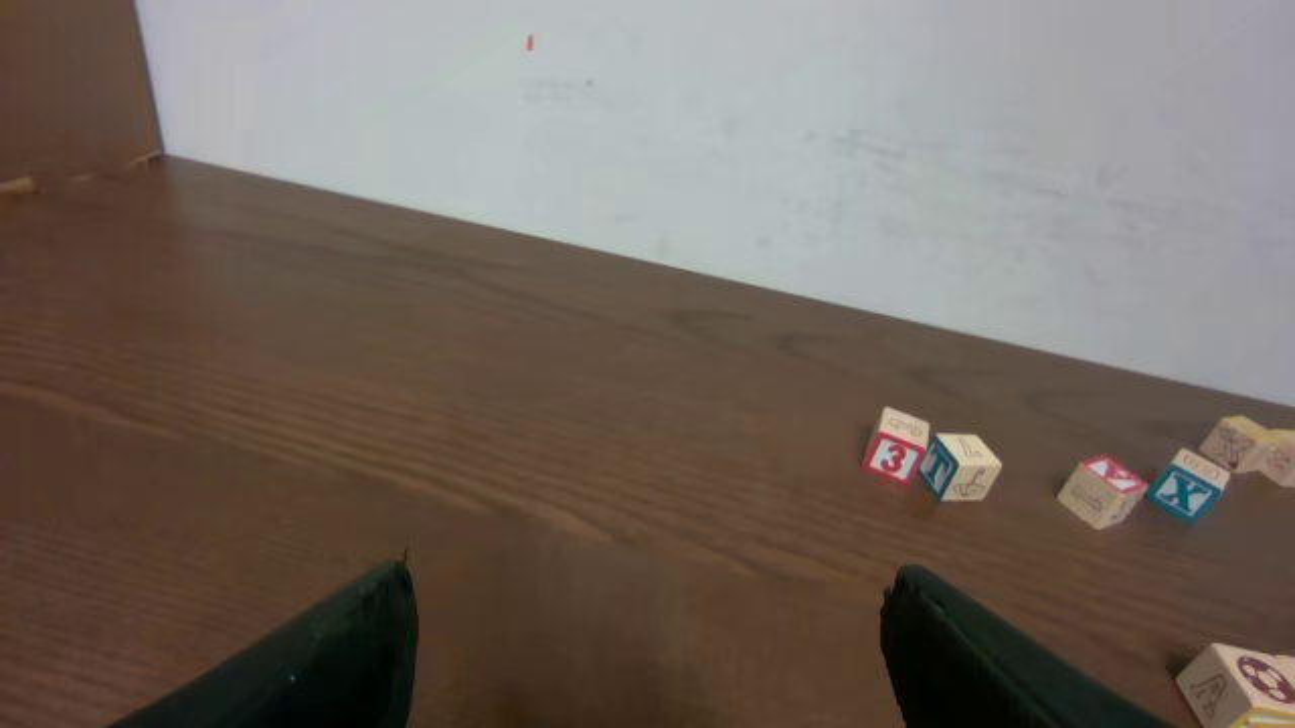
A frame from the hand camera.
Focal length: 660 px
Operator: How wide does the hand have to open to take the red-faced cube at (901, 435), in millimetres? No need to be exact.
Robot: 30 mm.
